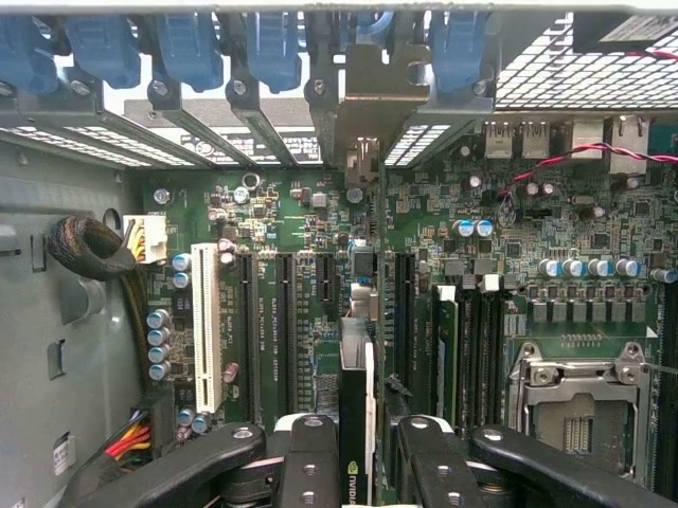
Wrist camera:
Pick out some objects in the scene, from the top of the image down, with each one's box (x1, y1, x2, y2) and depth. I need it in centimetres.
1. blue plastic clip: [356, 11, 394, 47], 9.5 cm
2. blue plastic clip: [247, 12, 302, 93], 9.1 cm
3. blue plastic clip: [429, 12, 487, 93], 9.2 cm
4. blue plastic clip: [157, 13, 224, 92], 9.1 cm
5. blue plastic clip: [66, 15, 141, 89], 9.3 cm
6. blue plastic clip: [0, 16, 58, 94], 9.5 cm
7. green motherboard: [144, 145, 678, 485], 20.4 cm
8. black braided cable: [48, 215, 136, 282], 15.7 cm

